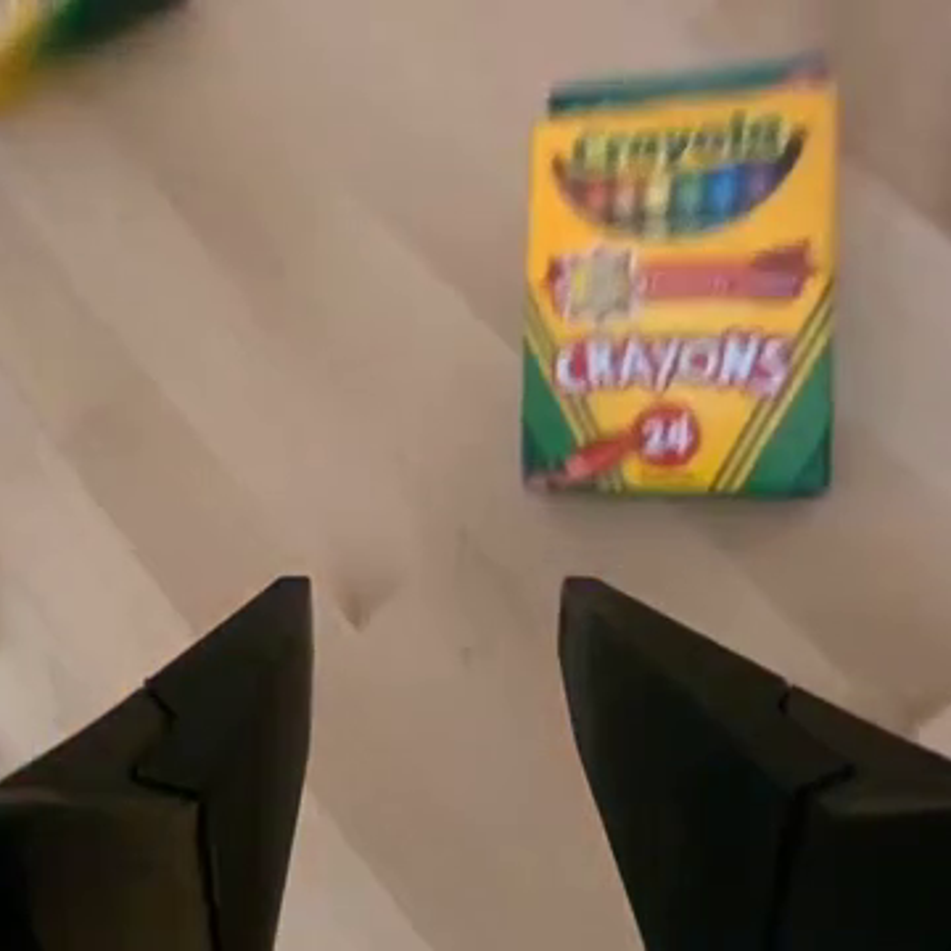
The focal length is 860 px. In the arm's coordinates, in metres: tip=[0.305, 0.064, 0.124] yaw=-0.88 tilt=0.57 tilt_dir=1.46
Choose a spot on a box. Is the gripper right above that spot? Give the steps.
Box: pixel (682, 278)
Spot straight below the gripper: (612, 555)
Error right in the picture: about 0.022 m
Error up in the picture: about 0.069 m
Picture right, in the arm's axes = (cos(yaw), sin(yaw)) = (cos(-0.88), sin(-0.88)) = (0.637, -0.771)
Picture up, in the arm's axes = (-sin(yaw), cos(yaw)) = (0.771, 0.637)
Move = error right * picture right + error up * picture up = 0.022 * (0.637, -0.771) + 0.069 * (0.771, 0.637) = (0.067, 0.027) m
Goal = tip + move = (0.305, 0.064) + (0.067, 0.027) = (0.372, 0.091) m
Distance to move = sqrt(0.067^2 + 0.027^2) = 0.072 m
Lined up (within 0.02 m)? 0.072 >= 0.02, so no
